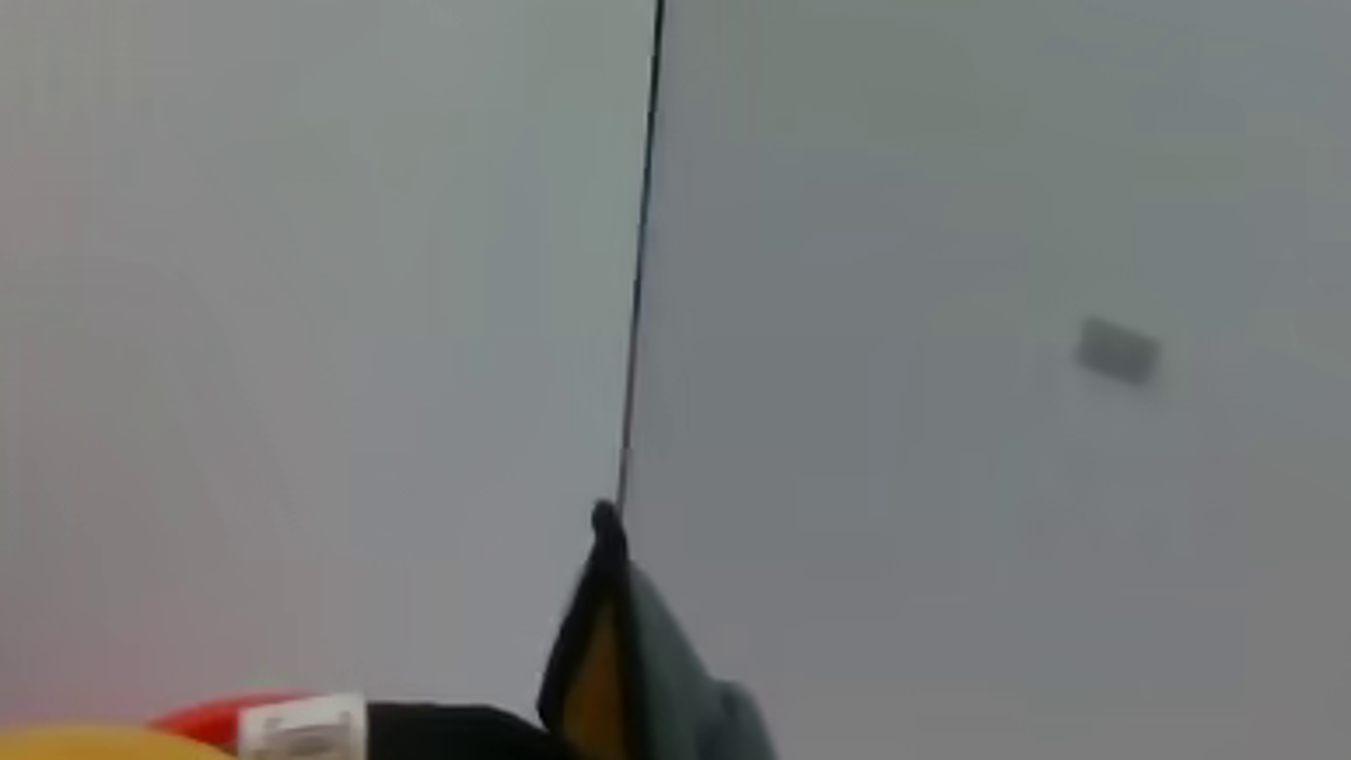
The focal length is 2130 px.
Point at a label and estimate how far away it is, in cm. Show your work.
Location: (302, 747)
Opposite edges: (236, 749), (365, 749)
Span in the image = 365 − 236 = 129 px
Actual span ≈ 2.2 cm
Depth = focal length × actual span / span in the image = 2130 × 2.2 / 129 = 36.3 cm
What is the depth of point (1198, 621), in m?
0.814
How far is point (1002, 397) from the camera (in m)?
0.834
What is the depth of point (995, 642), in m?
0.834
